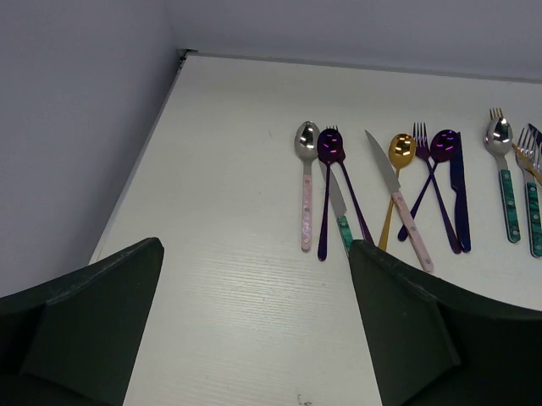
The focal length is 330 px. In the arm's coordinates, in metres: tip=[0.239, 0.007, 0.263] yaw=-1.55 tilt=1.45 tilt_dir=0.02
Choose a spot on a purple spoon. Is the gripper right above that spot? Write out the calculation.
Purple spoon: pixel (445, 144)
Going straight down, the gripper lands at: (268, 349)
Offset right in the image ≈ 0.262 m
Offset up in the image ≈ 0.278 m
Image right, in the arm's axes = (cos(yaw), sin(yaw)) = (cos(-1.55), sin(-1.55)) = (0.021, -1.000)
Image up, in the arm's axes = (-sin(yaw), cos(yaw)) = (1.000, 0.021)
Move = offset right × image right + offset up × image up = 0.262 × (0.021, -1.000) + 0.278 × (1.000, 0.021) = (0.284, -0.256) m
Target = tip + move = (0.239, 0.007) + (0.284, -0.256) = (0.523, -0.249) m
Length of the move = √(0.284² + (-0.256)²) = 0.382 m
Lined up (within 0.02 m)? 0.382 ≥ 0.02, so no
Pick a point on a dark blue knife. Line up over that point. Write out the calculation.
Dark blue knife: pixel (456, 164)
Going straight down, the gripper lands at: (268, 349)
Offset right in the image ≈ 0.277 m
Offset up in the image ≈ 0.251 m
Image right, in the arm's axes = (cos(yaw), sin(yaw)) = (cos(-1.55), sin(-1.55)) = (0.021, -1.000)
Image up, in the arm's axes = (-sin(yaw), cos(yaw)) = (1.000, 0.021)
Move = offset right × image right + offset up × image up = 0.277 × (0.021, -1.000) + 0.251 × (1.000, 0.021) = (0.257, -0.272) m
Target = tip + move = (0.239, 0.007) + (0.257, -0.272) = (0.496, -0.265) m
Length of the move = √(0.257² + (-0.272)²) = 0.374 m
Already lined up (within 0.02 m)? 0.374 ≥ 0.02, so no
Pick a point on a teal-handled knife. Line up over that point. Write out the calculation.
Teal-handled knife: pixel (335, 196)
Going straight down, the gripper lands at: (268, 349)
Offset right in the image ≈ 0.093 m
Offset up in the image ≈ 0.199 m
Image right, in the arm's axes = (cos(yaw), sin(yaw)) = (cos(-1.55), sin(-1.55)) = (0.021, -1.000)
Image up, in the arm's axes = (-sin(yaw), cos(yaw)) = (1.000, 0.021)
Move = offset right × image right + offset up × image up = 0.093 × (0.021, -1.000) + 0.199 × (1.000, 0.021) = (0.201, -0.089) m
Target = tip + move = (0.239, 0.007) + (0.201, -0.089) = (0.440, -0.082) m
Length of the move = √(0.201² + (-0.089)²) = 0.220 m
Already lined up (within 0.02 m)? 0.220 ≥ 0.02, so no
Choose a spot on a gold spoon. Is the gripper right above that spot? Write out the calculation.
Gold spoon: pixel (401, 151)
Going straight down, the gripper lands at: (268, 349)
Offset right in the image ≈ 0.194 m
Offset up in the image ≈ 0.263 m
Image right, in the arm's axes = (cos(yaw), sin(yaw)) = (cos(-1.55), sin(-1.55)) = (0.021, -1.000)
Image up, in the arm's axes = (-sin(yaw), cos(yaw)) = (1.000, 0.021)
Move = offset right × image right + offset up × image up = 0.194 × (0.021, -1.000) + 0.263 × (1.000, 0.021) = (0.267, -0.188) m
Target = tip + move = (0.239, 0.007) + (0.267, -0.188) = (0.506, -0.181) m
Length of the move = √(0.267² + (-0.188)²) = 0.327 m
Lined up (within 0.02 m)? 0.327 ≥ 0.02, so no
